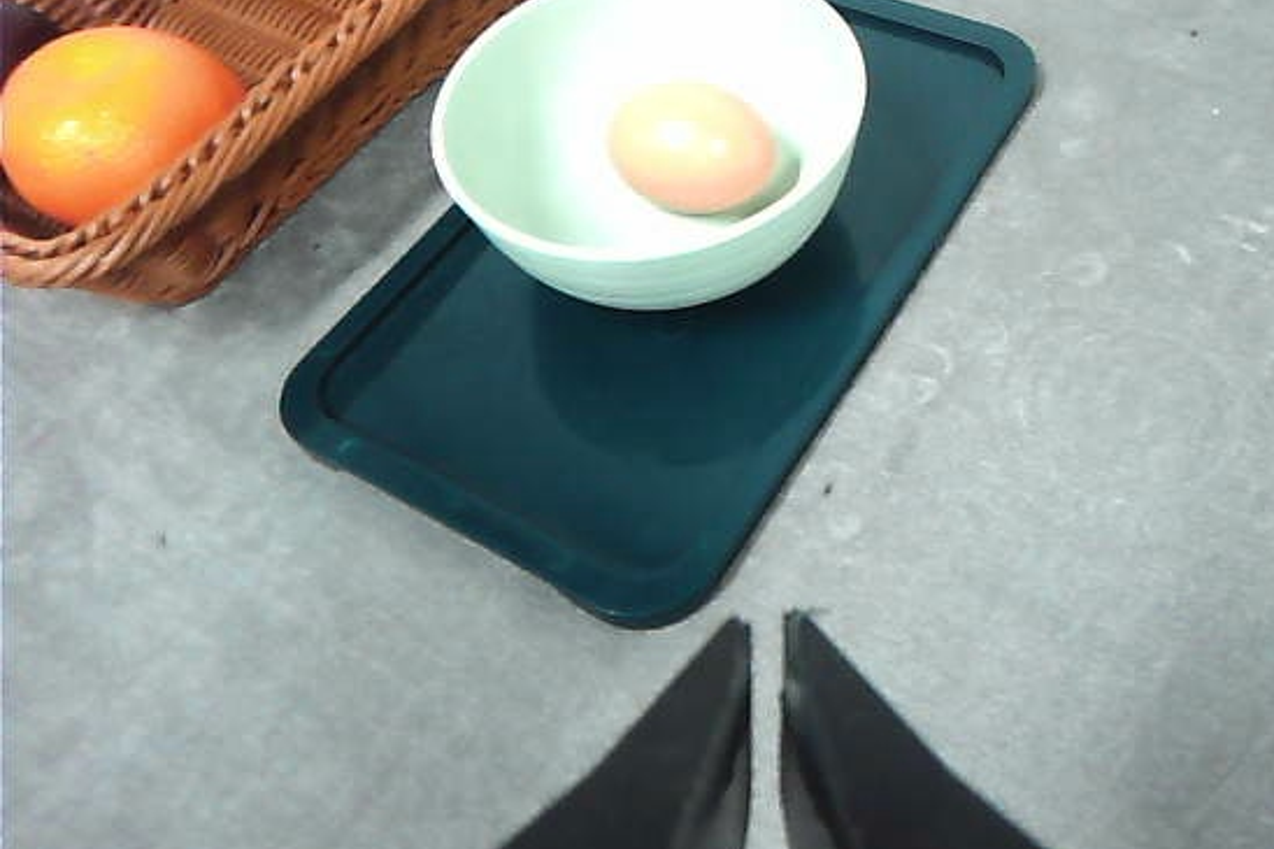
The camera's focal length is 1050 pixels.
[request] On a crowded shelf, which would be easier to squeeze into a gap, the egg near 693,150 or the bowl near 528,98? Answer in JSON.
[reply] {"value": "the egg"}
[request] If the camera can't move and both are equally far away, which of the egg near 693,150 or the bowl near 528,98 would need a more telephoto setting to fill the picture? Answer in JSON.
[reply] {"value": "the egg"}
